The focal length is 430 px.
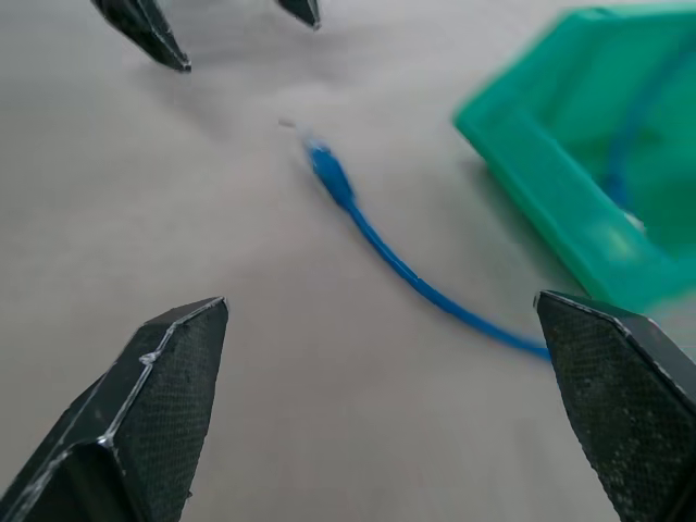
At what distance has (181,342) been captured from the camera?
7.6 centimetres

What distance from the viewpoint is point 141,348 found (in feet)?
0.229

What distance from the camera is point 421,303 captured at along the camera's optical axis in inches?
6.80

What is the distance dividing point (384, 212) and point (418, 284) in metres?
0.039

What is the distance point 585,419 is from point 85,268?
16.2 cm

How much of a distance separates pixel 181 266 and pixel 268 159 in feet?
0.230

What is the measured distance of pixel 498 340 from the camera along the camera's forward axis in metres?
0.167

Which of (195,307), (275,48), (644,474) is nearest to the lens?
(644,474)

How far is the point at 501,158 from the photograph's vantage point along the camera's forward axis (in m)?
0.194

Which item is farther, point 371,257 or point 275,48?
point 275,48

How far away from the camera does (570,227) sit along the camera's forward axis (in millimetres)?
182

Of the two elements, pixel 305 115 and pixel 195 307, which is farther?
pixel 305 115

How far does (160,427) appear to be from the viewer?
66 mm

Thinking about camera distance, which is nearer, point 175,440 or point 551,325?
point 175,440

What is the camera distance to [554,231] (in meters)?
0.185

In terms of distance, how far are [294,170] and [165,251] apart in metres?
0.071

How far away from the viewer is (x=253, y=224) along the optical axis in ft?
0.594

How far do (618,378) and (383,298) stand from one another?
0.346 ft

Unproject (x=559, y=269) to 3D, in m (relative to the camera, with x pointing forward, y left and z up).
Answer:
(0.194, -0.098, -0.003)

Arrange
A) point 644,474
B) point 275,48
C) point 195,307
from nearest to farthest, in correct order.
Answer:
point 644,474 → point 195,307 → point 275,48

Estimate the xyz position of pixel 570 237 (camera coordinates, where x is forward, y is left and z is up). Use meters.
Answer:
(0.181, -0.096, 0.011)

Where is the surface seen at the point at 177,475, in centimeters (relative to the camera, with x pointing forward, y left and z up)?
(7.1, 2.7, -3.5)

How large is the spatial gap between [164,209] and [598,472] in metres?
0.168
